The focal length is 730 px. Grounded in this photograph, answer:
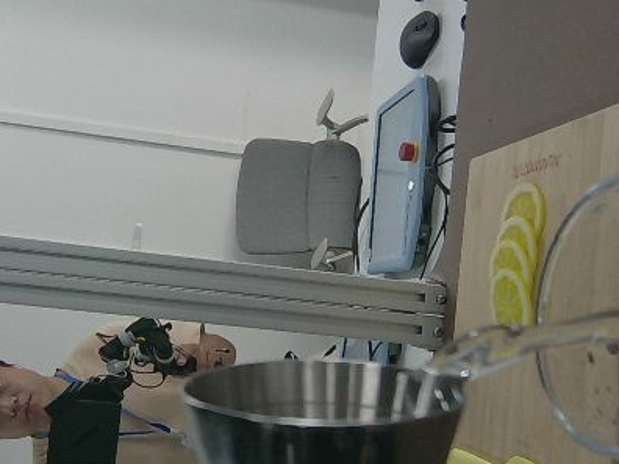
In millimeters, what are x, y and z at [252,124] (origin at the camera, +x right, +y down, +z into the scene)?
(-214, -403, 2729)

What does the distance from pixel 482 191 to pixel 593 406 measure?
0.50 m

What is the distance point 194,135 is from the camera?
2.67 metres

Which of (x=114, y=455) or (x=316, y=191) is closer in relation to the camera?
(x=114, y=455)

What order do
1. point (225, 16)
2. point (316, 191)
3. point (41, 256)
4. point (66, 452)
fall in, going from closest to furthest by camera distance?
1. point (41, 256)
2. point (66, 452)
3. point (316, 191)
4. point (225, 16)

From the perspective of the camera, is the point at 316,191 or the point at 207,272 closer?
the point at 207,272

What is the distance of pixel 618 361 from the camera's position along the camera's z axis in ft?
0.56

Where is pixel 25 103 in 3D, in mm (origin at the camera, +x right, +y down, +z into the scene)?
(-1006, -456, 2543)

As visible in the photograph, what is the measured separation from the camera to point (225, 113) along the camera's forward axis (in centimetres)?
270.9

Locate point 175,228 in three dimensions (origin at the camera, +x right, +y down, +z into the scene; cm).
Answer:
(-48.6, -1.2, 262.1)

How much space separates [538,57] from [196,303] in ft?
1.21

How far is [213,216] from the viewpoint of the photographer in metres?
2.66

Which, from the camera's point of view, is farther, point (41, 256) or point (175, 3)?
point (175, 3)

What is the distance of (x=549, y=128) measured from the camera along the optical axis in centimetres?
58.9

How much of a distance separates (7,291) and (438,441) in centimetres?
52.3

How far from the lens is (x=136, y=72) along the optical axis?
2.65 metres

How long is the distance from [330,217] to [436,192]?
56.50 inches

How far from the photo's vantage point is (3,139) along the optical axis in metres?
2.51

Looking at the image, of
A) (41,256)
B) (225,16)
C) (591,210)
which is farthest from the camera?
(225,16)

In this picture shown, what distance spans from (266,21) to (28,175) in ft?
3.46

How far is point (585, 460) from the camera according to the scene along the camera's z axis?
18.16 inches

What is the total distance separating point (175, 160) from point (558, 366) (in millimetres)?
2545

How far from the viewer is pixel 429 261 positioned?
3.480 ft
